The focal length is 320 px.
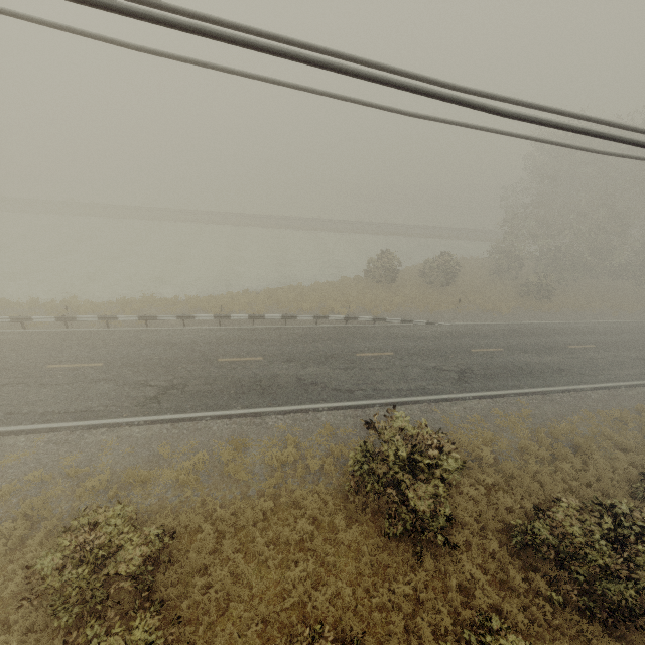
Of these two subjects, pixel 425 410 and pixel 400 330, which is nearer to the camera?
pixel 425 410

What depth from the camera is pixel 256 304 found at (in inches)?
903

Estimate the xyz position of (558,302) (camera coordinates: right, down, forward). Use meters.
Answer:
(20.64, -1.72, 28.17)

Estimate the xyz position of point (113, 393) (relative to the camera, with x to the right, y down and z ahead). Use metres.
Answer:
(-8.86, 3.01, 13.66)

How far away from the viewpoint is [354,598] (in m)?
8.59

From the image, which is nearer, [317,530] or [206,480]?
[317,530]

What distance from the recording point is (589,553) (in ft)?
26.3

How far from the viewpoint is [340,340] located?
63.3ft

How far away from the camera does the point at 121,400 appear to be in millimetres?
13383

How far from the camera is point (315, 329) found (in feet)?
66.7

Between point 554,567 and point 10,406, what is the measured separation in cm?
1938

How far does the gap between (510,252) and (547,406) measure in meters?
21.3

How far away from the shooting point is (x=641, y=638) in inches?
317

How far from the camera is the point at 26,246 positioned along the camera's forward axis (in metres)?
30.7

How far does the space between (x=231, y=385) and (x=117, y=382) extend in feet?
16.1

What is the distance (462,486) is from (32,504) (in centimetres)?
1373

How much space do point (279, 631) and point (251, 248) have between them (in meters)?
33.8

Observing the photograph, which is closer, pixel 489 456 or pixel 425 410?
pixel 489 456

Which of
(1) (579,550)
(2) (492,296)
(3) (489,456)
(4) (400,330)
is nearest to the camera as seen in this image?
(1) (579,550)

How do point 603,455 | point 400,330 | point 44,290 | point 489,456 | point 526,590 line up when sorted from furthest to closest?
point 44,290 → point 400,330 → point 603,455 → point 489,456 → point 526,590

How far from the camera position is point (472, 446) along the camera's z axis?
43.4ft
